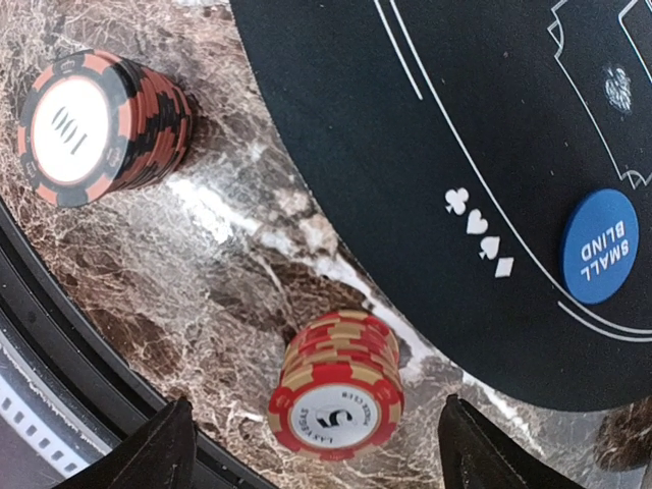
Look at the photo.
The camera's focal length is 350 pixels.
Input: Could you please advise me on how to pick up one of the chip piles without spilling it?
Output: Grip it gently around the sides.
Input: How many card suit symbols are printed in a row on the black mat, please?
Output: There are four suit symbols in the row.
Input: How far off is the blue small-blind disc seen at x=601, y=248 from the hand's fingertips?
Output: 0.127 metres
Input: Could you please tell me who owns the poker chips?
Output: I'm sorry, but I can't tell from the photo who owns them.
